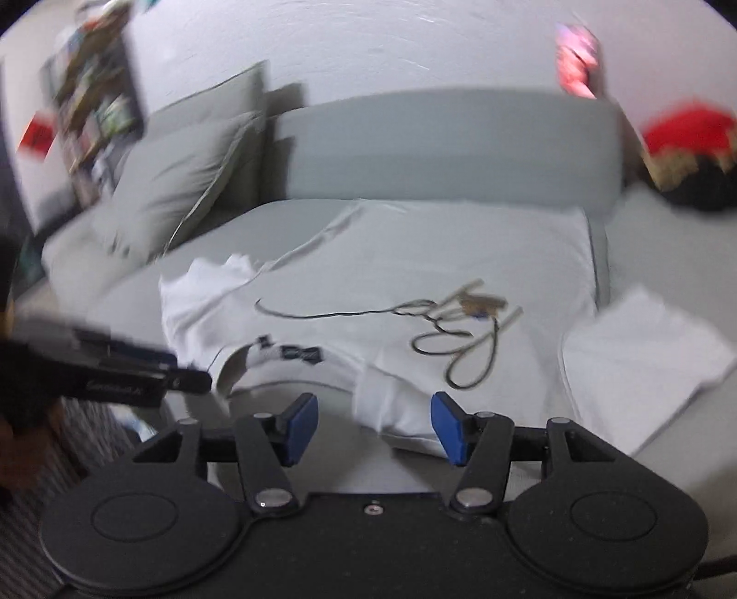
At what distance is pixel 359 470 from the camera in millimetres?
187

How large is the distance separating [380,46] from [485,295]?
752 mm

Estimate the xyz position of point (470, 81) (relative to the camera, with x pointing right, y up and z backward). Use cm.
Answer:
(21.5, 54.4, -62.8)

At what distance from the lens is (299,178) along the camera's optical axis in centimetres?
82.8

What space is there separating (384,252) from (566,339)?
0.282 metres

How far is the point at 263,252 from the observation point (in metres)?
0.539

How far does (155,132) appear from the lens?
1.043m

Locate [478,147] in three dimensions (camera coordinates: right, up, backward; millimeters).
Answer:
(196, 328, -577)

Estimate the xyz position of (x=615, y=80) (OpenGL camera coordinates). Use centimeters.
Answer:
(49.4, 49.4, -44.5)

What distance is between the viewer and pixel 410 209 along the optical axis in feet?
1.952

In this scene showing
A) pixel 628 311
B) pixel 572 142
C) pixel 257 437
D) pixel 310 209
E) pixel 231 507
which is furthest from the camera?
pixel 310 209

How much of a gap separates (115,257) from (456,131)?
2.917 feet

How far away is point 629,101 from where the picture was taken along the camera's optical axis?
45.3 cm

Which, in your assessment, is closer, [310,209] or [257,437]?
[257,437]

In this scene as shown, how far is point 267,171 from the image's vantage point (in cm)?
88.6

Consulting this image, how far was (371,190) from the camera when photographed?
2.365 feet

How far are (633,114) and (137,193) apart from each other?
49.35 inches

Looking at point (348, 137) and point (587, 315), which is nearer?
point (587, 315)

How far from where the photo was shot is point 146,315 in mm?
415

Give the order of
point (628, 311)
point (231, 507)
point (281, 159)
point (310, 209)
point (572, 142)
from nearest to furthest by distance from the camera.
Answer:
point (231, 507)
point (628, 311)
point (572, 142)
point (310, 209)
point (281, 159)

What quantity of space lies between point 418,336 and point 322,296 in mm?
132

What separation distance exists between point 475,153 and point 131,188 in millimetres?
988

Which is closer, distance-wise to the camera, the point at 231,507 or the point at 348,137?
the point at 231,507
